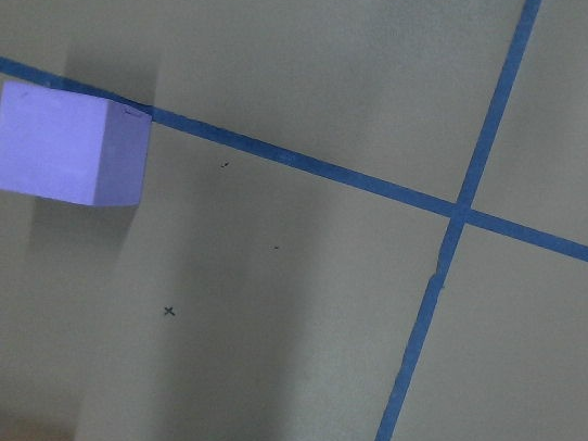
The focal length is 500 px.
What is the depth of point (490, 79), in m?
0.328
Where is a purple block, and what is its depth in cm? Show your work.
Position in the image: (73, 148)
Edge pixels: (61, 200), (80, 93)
Size in pixels = sqrt((80 - 61)^2 + (200 - 93)^2) = 109 px
Real size ≈ 6.0 cm
Distance from the camera = focal length * real size / size in pixels = 500 * 6.0 / 109 = 27.5 cm
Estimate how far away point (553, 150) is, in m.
0.331
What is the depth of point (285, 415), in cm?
34.4
